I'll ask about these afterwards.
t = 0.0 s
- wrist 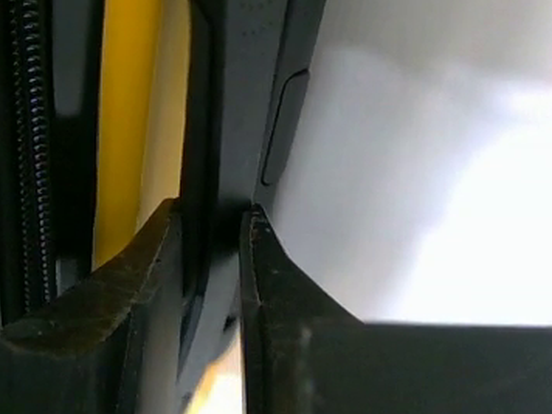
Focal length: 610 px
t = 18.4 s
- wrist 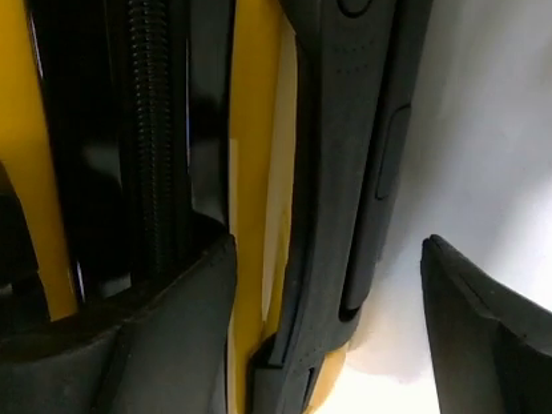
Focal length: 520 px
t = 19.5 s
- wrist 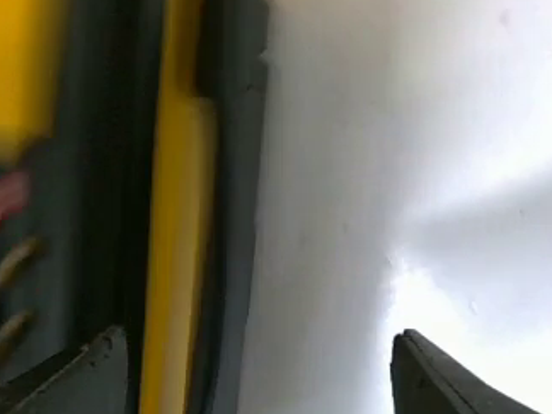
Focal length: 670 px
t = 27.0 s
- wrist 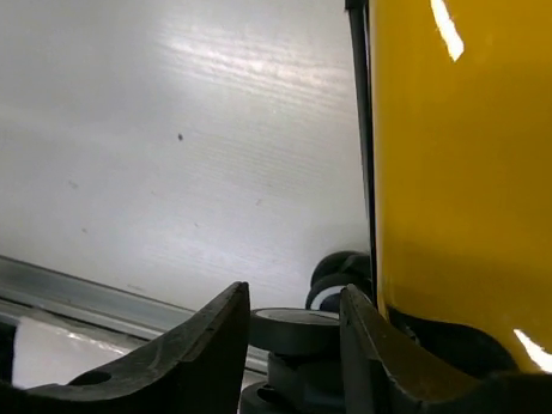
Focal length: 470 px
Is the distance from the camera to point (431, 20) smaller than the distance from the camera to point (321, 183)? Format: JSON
{"result": true}

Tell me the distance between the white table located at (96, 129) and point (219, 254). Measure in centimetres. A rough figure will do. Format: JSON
{"result_cm": 14}

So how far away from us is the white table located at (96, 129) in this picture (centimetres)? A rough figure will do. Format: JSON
{"result_cm": 40}

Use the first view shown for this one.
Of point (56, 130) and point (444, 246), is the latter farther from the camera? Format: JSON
{"result": true}

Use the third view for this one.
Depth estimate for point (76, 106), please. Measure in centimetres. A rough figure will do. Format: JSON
{"result_cm": 16}

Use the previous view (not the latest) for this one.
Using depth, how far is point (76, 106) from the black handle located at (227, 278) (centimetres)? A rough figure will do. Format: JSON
{"result_cm": 7}

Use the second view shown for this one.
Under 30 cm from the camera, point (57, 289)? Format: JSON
{"result": true}

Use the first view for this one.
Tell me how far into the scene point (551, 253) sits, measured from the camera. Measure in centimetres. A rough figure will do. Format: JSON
{"result_cm": 18}

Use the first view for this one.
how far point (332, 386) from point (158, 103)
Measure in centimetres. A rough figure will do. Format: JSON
{"result_cm": 12}

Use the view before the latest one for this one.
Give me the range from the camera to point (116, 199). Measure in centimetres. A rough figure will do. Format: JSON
{"result_cm": 16}

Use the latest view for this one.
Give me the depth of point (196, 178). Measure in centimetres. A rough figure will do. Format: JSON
{"result_cm": 39}

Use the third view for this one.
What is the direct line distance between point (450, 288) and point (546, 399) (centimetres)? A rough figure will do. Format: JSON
{"result_cm": 5}

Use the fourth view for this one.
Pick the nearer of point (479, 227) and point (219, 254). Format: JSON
{"result": "point (479, 227)"}

